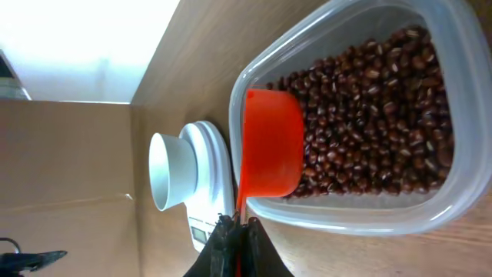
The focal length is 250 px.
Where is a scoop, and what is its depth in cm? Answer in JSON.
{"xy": [274, 125], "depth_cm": 12.6}
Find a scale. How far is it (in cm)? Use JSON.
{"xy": [204, 191], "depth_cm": 36.2}
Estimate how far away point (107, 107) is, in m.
1.09
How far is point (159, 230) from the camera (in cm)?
73.7
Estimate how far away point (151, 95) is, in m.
0.78
